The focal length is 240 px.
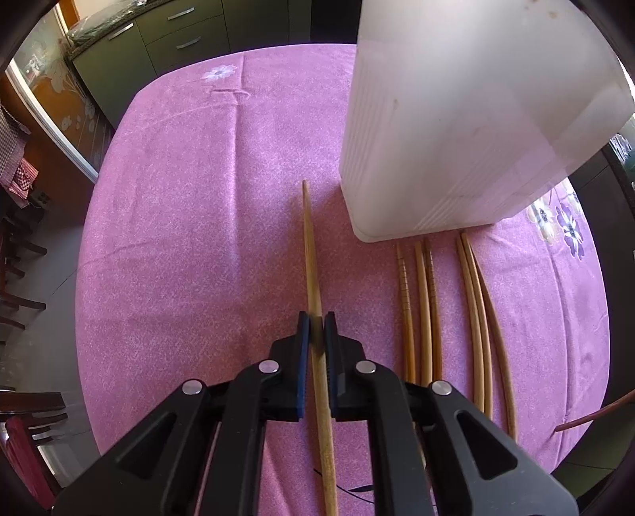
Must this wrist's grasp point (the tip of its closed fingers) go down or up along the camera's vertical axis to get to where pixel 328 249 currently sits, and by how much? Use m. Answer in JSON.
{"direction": "up", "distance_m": 0.041}

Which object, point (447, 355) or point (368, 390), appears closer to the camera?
point (368, 390)

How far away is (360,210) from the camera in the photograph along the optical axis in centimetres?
11.7

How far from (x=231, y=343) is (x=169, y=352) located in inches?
1.69

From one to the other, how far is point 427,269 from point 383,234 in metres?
0.04

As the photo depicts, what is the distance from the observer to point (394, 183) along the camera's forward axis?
3.26 inches

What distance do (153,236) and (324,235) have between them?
0.12m

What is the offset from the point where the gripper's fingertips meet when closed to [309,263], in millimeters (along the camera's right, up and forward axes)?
(-3, 33, 9)

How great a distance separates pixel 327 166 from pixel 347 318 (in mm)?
103

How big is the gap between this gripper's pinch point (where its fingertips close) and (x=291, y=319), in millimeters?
13

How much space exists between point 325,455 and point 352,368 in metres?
0.08

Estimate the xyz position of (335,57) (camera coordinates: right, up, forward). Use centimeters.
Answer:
(2.4, 24.6, 22.1)

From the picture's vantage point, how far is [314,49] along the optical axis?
228 mm

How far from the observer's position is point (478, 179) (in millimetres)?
79

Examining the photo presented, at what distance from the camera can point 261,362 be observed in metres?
0.08

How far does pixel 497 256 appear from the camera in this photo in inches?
5.84

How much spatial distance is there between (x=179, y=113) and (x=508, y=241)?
321mm

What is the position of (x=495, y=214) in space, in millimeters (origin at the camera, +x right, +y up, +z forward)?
(121, 31, 130)

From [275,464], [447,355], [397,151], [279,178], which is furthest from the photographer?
[279,178]

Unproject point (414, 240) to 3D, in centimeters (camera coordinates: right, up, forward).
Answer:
(6.4, 1.3, 14.9)

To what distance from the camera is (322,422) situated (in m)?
0.11

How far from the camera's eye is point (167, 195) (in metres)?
0.15

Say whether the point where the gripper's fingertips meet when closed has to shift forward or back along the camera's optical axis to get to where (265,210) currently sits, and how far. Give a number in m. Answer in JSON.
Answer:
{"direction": "forward", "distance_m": 0.019}

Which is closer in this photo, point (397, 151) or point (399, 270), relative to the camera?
point (397, 151)

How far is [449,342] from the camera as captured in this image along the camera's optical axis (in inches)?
5.10

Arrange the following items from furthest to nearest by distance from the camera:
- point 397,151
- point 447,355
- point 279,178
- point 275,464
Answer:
point 279,178 → point 447,355 → point 275,464 → point 397,151

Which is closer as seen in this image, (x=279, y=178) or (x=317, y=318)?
(x=317, y=318)
